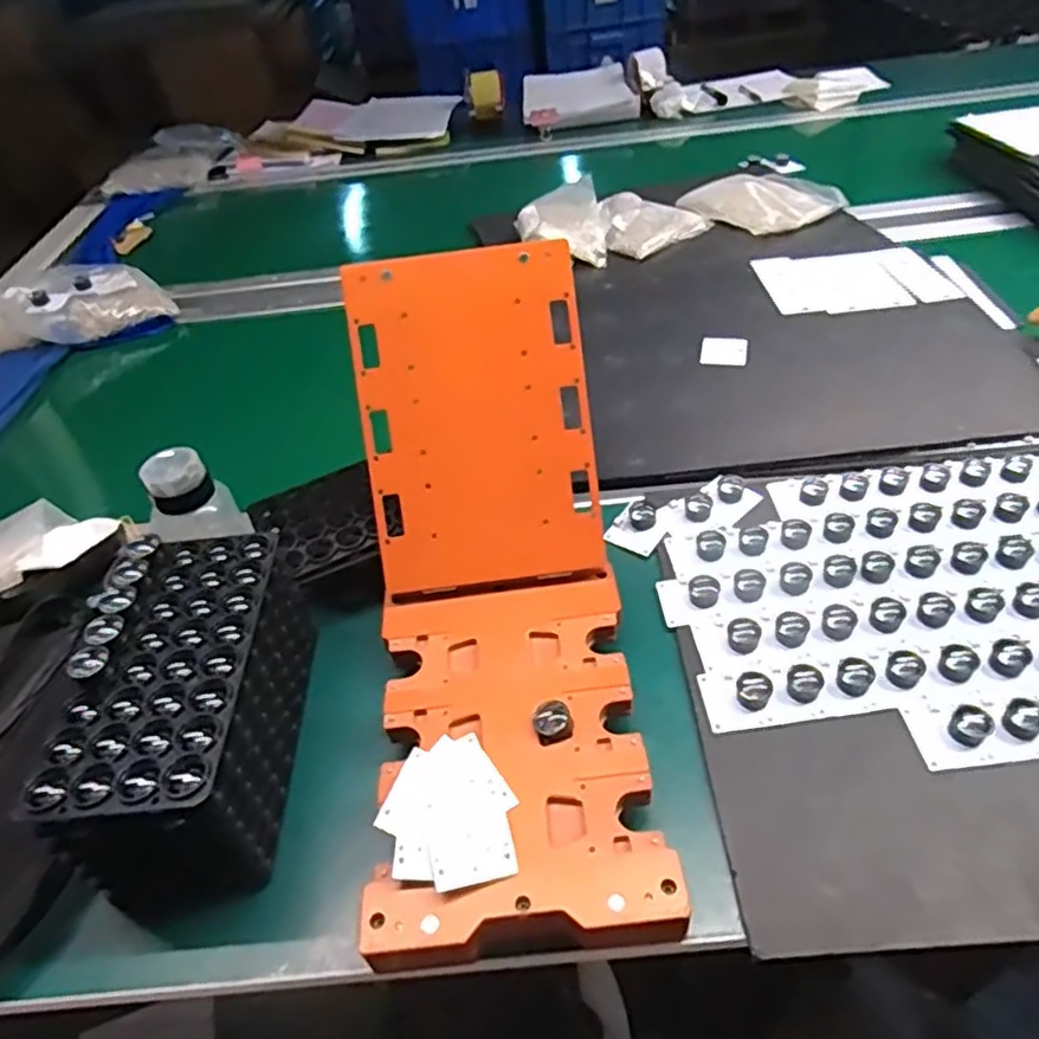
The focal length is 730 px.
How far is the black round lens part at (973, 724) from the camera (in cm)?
44.8
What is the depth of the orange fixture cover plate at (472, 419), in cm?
52.3
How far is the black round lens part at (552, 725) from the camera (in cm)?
44.9
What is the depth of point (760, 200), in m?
1.018
